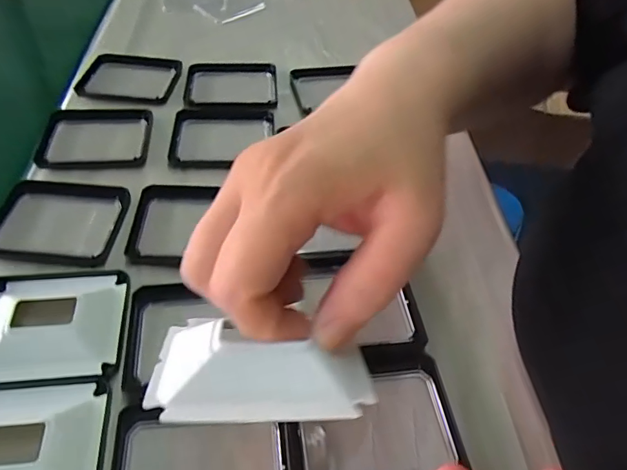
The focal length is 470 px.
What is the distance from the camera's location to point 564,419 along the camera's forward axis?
177 mm

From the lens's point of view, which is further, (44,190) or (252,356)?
(44,190)

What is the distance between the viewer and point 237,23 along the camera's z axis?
0.53 meters

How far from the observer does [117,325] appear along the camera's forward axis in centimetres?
25.3

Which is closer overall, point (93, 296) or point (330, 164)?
point (330, 164)

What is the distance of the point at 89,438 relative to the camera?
0.689 feet

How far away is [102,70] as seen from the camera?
426 millimetres

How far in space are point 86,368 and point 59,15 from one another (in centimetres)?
131.1

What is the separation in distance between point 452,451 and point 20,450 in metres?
0.19

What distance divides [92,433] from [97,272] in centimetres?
9.8

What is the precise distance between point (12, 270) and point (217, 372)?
19.0 cm

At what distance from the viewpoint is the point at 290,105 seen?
411 mm

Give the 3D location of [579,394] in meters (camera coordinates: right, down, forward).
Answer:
(0.096, 0.058, 0.177)

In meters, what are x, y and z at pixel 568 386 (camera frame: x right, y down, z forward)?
(0.095, 0.057, 0.181)

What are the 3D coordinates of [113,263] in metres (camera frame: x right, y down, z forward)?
(-0.122, 0.017, 0.281)

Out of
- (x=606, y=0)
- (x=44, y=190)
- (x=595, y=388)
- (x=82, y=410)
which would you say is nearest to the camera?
(x=595, y=388)

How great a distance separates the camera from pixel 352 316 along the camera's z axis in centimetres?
16.4

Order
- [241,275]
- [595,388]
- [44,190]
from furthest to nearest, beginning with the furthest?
[44,190] > [595,388] > [241,275]

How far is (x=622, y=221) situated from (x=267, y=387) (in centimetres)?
14.8

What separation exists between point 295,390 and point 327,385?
11 mm

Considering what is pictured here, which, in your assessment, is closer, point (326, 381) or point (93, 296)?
point (326, 381)

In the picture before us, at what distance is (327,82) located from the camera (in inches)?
17.44

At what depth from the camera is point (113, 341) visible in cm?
24.5
